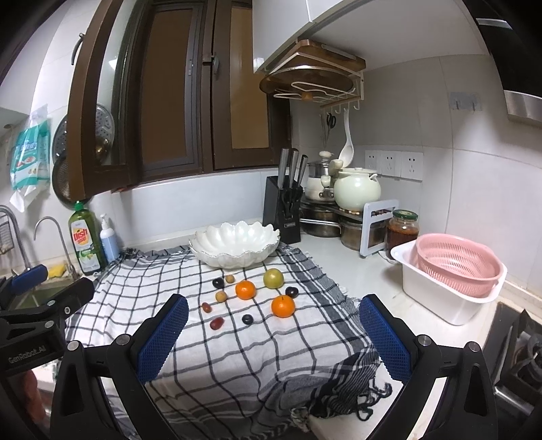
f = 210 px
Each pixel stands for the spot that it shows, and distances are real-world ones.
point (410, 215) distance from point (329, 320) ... 0.384 m
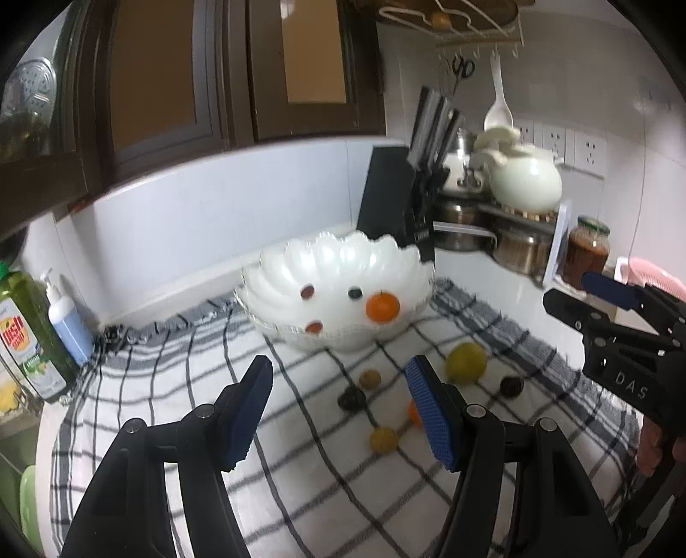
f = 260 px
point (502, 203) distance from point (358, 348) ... 0.391 m
